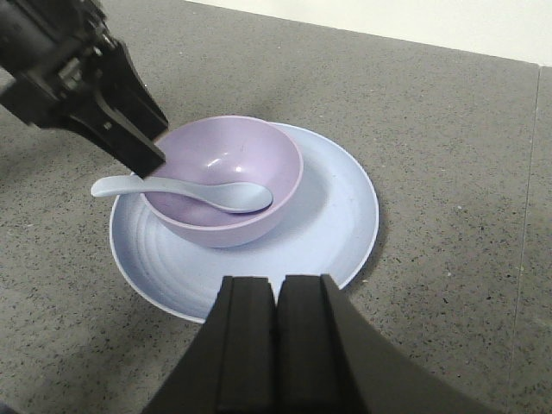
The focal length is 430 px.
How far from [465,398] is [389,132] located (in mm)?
424

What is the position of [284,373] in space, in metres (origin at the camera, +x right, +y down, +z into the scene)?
(0.001, 0.034, 0.081)

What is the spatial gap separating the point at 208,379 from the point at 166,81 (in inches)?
20.67

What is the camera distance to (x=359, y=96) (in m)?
0.52

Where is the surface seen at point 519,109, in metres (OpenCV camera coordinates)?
(0.277, -0.095, 0.493)

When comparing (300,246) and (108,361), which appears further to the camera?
(300,246)

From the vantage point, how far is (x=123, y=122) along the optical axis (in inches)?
10.84

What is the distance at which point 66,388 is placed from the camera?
11.31 inches

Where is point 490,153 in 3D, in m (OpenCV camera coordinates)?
(0.218, -0.040, 0.441)

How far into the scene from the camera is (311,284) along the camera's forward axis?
114mm

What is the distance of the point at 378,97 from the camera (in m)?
0.52

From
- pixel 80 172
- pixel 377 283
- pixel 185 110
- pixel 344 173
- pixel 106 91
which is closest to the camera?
pixel 106 91

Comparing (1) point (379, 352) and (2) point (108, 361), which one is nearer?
(1) point (379, 352)

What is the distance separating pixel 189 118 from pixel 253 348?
43.9 cm

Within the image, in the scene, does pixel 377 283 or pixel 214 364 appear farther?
pixel 377 283

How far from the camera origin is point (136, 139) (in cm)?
27.7

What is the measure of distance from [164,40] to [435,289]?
0.51 metres

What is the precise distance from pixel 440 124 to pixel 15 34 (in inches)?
15.89

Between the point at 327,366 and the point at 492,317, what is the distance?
0.930 ft

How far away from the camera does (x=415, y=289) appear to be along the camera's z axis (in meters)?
0.33

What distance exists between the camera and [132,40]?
63.3 centimetres

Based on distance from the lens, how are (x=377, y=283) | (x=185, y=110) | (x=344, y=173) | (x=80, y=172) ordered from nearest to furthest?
1. (x=377, y=283)
2. (x=344, y=173)
3. (x=80, y=172)
4. (x=185, y=110)

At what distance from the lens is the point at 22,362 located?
30.0cm
